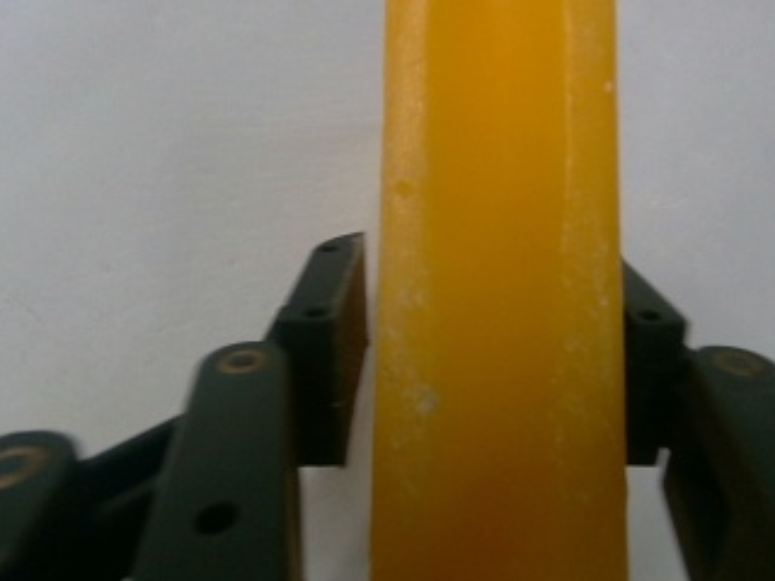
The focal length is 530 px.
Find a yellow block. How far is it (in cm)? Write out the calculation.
Position in the image: (500, 475)
Endpoints: (381, 290), (618, 290)
Span in pixels = 618 - 381 = 237 px
Actual span ≈ 3.3 cm
Depth = focal length · actual span / span in pixels = 530 · 3.3 / 237 = 7.4 cm
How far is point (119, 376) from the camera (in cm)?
12.5
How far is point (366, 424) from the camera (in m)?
0.112
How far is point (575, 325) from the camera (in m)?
0.072
